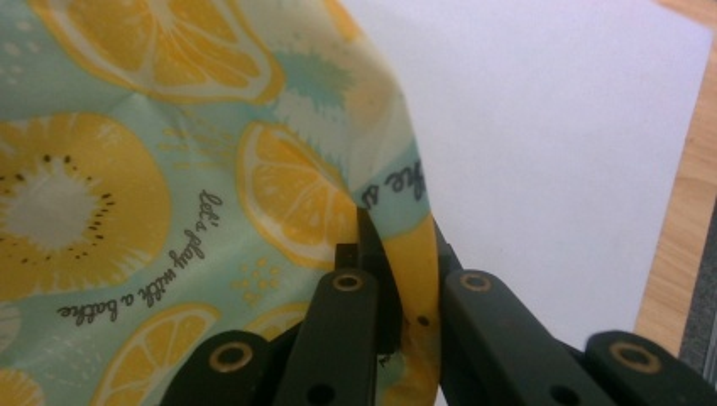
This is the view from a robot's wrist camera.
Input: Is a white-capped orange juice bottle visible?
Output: No
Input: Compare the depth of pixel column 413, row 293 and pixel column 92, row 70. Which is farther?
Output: Pixel column 92, row 70
